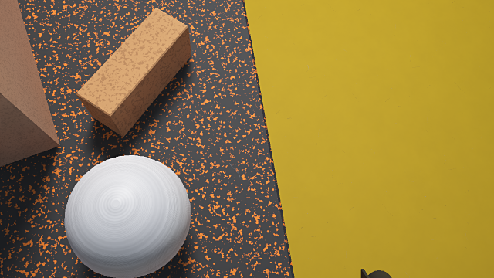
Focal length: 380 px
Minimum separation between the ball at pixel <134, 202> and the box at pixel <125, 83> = 0.03m
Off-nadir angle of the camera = 21 deg
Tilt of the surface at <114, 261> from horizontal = 50 deg
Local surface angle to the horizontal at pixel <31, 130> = 90 deg
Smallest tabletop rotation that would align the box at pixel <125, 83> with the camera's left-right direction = 58 deg
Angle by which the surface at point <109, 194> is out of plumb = 80 deg
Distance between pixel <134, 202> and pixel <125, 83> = 0.09m
